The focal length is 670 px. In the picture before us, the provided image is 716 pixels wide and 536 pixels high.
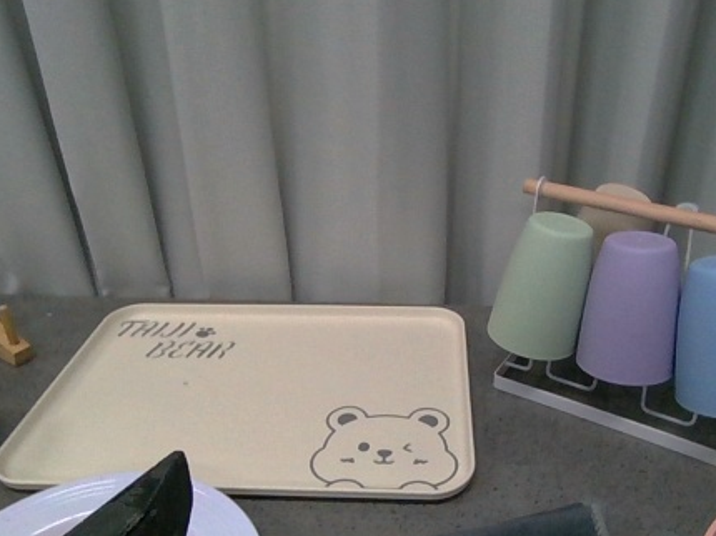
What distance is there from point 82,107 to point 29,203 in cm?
14.4

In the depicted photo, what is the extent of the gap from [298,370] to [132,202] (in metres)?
0.266

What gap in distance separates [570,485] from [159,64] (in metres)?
0.543

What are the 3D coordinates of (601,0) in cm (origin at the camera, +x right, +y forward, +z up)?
(23.1, 63.3, 25.3)

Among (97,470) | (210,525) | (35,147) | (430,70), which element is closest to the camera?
(210,525)

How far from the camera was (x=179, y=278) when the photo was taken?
785 mm

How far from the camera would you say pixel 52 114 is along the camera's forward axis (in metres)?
0.682

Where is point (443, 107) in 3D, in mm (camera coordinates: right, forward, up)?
(85, 662, 157)

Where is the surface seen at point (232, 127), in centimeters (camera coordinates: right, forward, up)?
(-12.2, 67.0, 13.7)

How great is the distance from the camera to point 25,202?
743mm

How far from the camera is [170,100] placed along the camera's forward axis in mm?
689

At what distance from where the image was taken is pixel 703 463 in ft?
1.634

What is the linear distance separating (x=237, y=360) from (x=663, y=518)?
0.408 m

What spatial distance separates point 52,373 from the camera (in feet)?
2.167

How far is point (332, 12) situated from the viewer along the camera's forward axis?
617 millimetres

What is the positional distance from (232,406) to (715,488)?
40.4 centimetres

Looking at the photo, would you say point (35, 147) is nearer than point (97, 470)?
No

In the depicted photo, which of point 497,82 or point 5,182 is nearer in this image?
point 497,82

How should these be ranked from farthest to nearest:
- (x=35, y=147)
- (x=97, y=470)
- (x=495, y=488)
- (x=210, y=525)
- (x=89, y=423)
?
(x=35, y=147), (x=89, y=423), (x=97, y=470), (x=495, y=488), (x=210, y=525)

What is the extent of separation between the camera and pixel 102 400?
2.016 feet

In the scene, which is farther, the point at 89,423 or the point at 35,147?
the point at 35,147

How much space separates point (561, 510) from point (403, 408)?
178mm

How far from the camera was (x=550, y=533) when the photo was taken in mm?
423
